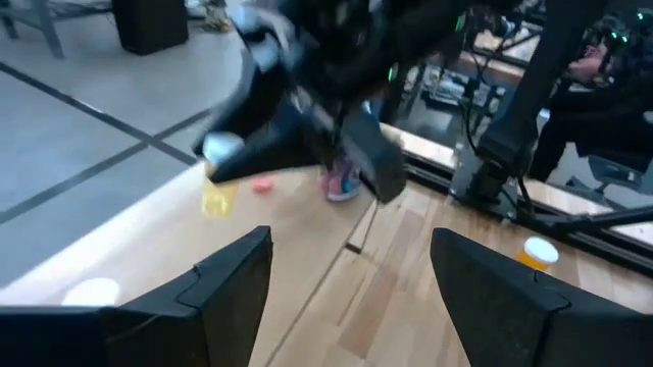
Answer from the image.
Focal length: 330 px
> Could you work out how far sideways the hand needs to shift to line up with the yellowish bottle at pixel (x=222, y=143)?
0.080 metres to the left
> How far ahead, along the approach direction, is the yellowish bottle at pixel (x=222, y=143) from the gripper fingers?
0.118 metres
